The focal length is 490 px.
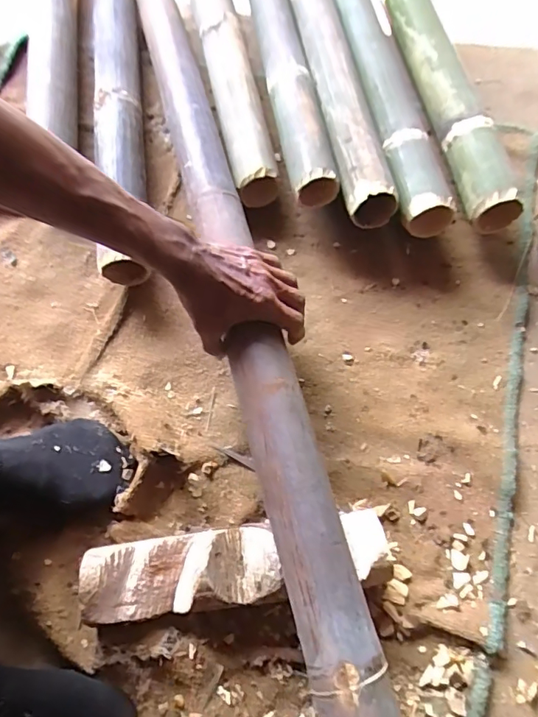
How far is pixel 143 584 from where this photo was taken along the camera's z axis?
0.485 meters

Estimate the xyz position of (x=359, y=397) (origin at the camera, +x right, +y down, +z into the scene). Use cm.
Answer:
(10.9, 4.8, 59.2)

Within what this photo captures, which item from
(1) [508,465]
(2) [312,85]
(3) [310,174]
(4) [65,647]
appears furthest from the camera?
(2) [312,85]

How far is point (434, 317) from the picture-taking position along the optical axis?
25.02 inches

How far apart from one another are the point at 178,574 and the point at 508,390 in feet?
1.422

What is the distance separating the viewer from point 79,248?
661mm

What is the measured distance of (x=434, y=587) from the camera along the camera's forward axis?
508 mm

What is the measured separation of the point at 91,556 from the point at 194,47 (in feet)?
2.382

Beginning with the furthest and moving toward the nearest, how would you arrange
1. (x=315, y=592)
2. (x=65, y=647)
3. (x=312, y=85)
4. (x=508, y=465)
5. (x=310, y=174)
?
(x=312, y=85) → (x=310, y=174) → (x=508, y=465) → (x=65, y=647) → (x=315, y=592)

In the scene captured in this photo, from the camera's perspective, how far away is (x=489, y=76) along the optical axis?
83.0 cm

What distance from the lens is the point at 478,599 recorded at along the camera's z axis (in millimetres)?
501

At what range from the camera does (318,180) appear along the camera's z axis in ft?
1.981

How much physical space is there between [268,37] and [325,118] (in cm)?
16.1

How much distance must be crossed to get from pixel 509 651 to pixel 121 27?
0.969 metres

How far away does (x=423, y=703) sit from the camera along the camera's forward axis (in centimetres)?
47.1

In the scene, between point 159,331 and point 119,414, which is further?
point 159,331

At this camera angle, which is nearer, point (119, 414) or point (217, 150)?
point (119, 414)

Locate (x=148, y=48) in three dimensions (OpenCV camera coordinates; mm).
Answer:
(-184, -471, 759)

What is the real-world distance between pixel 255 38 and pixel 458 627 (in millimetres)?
850

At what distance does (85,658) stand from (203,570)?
0.155 meters

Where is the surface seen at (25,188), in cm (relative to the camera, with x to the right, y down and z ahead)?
(-19.9, -13.9, 40.5)

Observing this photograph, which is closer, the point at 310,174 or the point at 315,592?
the point at 315,592

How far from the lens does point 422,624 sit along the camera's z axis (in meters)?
0.489
